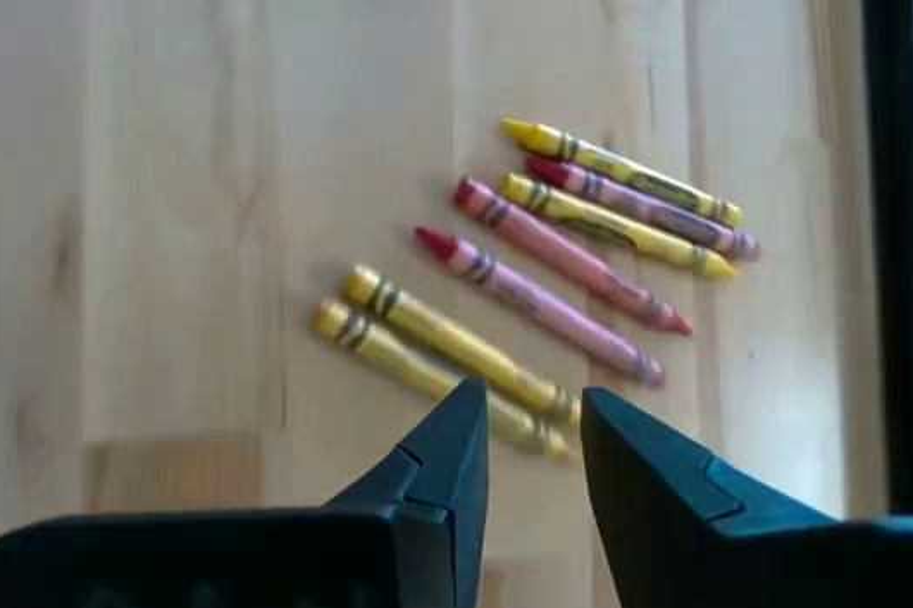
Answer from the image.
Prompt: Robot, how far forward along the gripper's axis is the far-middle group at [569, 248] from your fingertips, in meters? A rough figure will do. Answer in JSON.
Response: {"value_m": 0.07}

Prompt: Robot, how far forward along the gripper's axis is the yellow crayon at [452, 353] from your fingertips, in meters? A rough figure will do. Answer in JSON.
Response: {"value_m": 0.05}

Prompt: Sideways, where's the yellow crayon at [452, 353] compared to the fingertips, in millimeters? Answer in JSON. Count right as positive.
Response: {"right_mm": -23}

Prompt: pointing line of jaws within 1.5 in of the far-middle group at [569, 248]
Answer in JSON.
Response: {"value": true}

